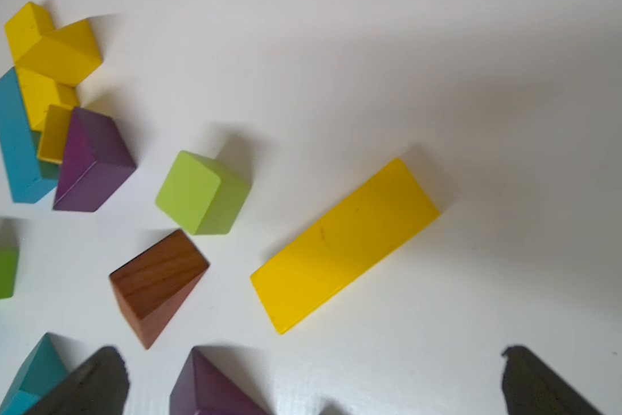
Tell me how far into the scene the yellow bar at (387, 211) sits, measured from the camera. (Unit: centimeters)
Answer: 17.1
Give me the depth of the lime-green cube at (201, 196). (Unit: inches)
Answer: 7.3
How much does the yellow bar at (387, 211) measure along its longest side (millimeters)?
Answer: 89
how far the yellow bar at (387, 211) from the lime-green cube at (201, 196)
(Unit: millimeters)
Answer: 89
